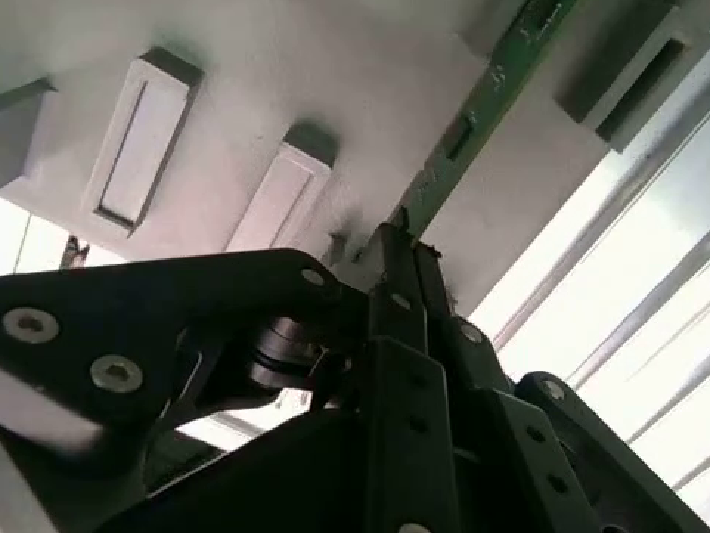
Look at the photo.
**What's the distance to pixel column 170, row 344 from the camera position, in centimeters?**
about 8.2 cm

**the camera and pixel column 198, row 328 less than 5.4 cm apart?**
no

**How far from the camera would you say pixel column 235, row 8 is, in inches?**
about 6.7 in

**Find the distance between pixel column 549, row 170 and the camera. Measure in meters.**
about 0.190 m

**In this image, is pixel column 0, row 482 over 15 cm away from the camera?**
no

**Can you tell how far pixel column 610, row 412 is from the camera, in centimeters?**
about 24.6 cm

